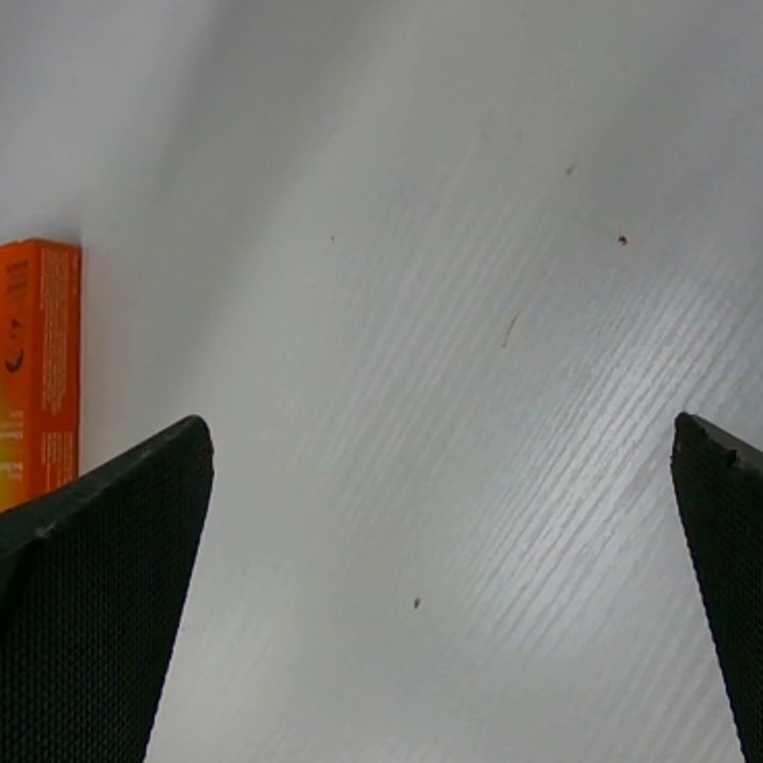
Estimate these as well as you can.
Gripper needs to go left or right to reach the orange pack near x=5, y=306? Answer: left
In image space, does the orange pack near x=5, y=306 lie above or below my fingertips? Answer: above
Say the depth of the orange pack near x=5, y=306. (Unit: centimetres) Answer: 38.6 cm
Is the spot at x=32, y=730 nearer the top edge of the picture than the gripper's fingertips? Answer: no
